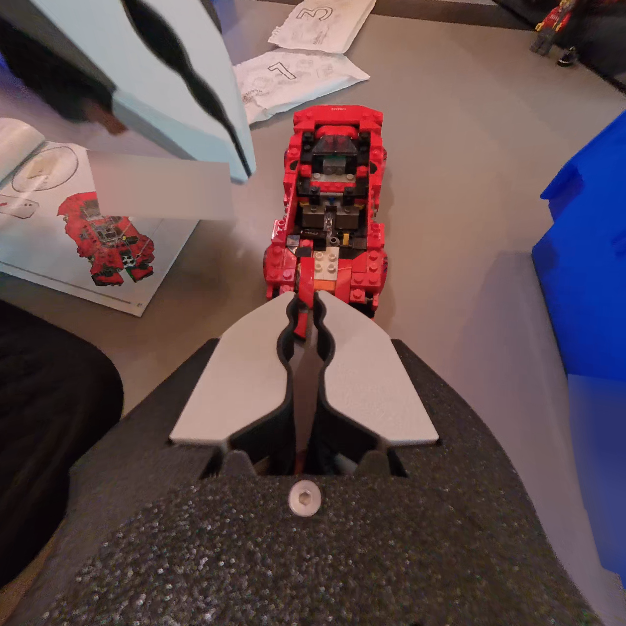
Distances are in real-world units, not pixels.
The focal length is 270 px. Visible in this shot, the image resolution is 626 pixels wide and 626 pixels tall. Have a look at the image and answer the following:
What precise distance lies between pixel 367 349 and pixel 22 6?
0.146 meters

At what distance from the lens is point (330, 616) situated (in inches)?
1.49

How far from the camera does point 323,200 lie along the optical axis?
0.189 m

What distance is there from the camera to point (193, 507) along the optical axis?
0.159ft

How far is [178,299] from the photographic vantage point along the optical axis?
178mm

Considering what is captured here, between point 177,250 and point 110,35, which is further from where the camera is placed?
point 177,250

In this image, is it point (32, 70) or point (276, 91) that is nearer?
point (32, 70)

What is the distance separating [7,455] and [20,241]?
16.0 centimetres

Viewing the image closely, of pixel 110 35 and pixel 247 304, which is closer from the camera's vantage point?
pixel 110 35

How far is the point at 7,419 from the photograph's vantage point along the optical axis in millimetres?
134

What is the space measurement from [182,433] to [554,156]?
11.92 inches

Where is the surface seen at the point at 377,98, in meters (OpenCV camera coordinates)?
(0.059, -0.199, 0.250)

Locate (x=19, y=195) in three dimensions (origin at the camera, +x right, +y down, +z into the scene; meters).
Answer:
(-0.242, -0.097, 0.218)

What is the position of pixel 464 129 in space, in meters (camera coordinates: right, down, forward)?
(0.126, -0.154, 0.228)

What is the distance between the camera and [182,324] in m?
0.171

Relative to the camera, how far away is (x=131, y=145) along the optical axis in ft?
0.762

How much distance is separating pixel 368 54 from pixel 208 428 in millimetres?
374

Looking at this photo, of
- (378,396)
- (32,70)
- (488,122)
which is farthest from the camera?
(488,122)

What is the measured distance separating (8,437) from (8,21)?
0.167 metres

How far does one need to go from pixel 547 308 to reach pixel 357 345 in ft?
0.470

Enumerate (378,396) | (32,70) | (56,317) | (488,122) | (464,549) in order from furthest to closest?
1. (488,122)
2. (56,317)
3. (32,70)
4. (378,396)
5. (464,549)

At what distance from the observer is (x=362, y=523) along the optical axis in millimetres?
47

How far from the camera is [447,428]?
6.6 cm
